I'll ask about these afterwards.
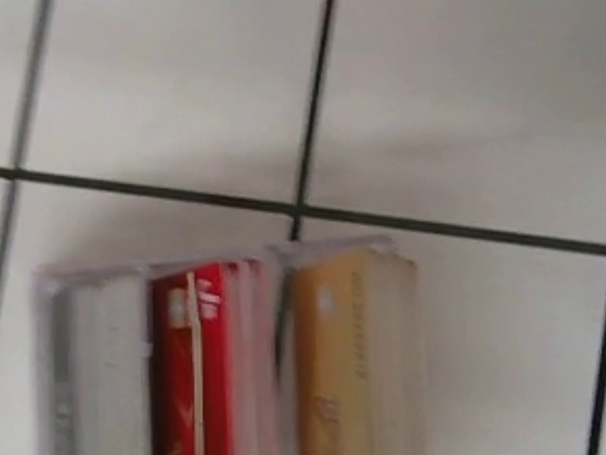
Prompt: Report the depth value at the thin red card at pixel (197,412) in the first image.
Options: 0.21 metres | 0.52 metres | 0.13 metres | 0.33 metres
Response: 0.21 metres

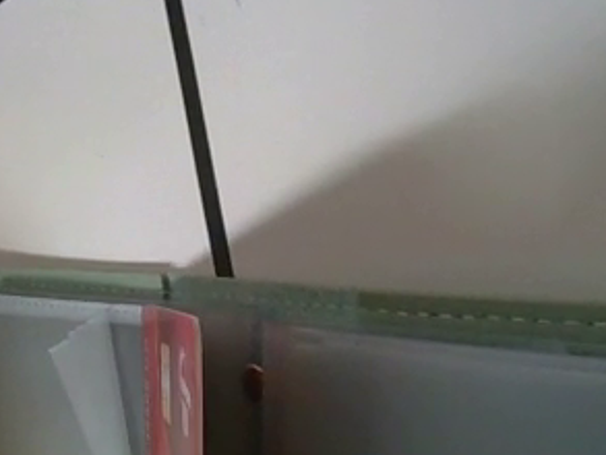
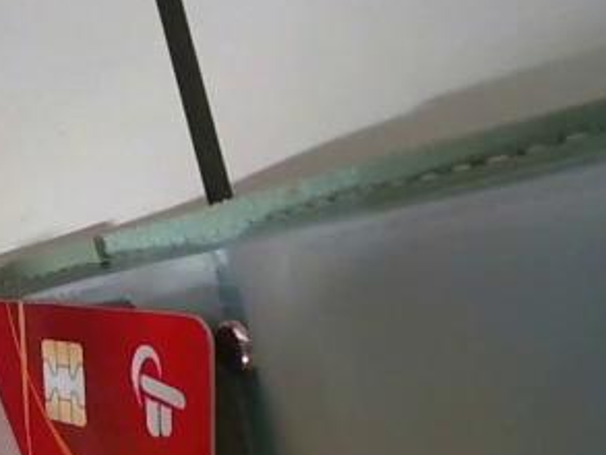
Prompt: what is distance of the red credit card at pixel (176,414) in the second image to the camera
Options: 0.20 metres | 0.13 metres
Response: 0.13 metres

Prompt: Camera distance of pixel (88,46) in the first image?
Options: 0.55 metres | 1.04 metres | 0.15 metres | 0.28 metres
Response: 0.28 metres

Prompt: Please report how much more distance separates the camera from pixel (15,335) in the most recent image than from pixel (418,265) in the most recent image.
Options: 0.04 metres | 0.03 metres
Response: 0.03 metres

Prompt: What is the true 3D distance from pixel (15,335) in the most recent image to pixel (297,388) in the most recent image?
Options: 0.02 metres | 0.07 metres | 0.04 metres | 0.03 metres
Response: 0.04 metres

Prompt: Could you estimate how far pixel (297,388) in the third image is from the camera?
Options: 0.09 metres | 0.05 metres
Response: 0.09 metres

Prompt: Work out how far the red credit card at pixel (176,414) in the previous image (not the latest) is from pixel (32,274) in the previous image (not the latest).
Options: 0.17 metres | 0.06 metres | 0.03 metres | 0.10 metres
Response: 0.06 metres

